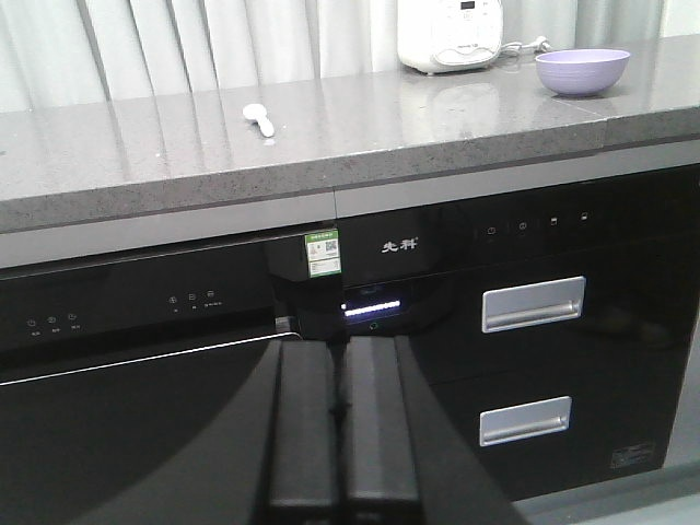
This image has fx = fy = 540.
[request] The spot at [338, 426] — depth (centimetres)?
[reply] 8.8 centimetres
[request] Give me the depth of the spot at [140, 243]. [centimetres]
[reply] 69.4 centimetres
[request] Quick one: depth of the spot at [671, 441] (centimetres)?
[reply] 103.3 centimetres
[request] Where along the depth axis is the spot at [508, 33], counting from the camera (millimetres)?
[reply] 1289 millimetres
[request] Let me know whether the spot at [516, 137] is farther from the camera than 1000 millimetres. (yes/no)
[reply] No
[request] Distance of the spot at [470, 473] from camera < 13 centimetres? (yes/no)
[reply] Yes
